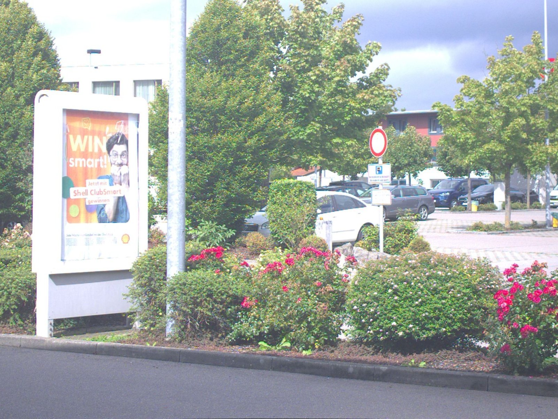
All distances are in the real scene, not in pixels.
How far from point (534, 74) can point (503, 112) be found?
1637 mm

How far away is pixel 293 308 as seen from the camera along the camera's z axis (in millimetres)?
10955

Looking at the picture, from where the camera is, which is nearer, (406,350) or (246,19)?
(406,350)

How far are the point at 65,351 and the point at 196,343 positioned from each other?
1.28m

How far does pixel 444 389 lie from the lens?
31.2ft

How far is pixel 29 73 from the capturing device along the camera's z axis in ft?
108

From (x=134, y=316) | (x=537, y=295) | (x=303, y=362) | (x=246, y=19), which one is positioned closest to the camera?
(x=537, y=295)

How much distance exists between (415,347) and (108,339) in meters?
3.50

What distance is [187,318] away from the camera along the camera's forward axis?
11678 mm

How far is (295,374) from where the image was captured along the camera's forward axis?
10232mm

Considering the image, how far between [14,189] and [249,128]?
8.55 meters

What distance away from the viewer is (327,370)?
10.1 m

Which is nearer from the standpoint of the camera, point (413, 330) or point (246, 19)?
point (413, 330)

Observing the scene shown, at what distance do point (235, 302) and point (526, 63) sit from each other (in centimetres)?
2819

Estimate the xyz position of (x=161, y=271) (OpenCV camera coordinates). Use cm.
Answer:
(-124, 65, 1265)

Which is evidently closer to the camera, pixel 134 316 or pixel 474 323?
pixel 474 323

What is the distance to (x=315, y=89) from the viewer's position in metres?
29.5

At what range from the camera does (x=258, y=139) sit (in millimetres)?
26538

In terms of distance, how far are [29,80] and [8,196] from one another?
323cm

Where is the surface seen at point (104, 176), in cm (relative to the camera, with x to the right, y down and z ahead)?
(-197, -36, 1344)

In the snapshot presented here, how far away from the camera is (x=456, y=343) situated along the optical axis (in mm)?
10666

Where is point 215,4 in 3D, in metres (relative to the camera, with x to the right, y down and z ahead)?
(-1.44, -4.64, 27.17)

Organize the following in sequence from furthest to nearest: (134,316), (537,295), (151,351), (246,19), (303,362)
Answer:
(246,19)
(134,316)
(151,351)
(303,362)
(537,295)
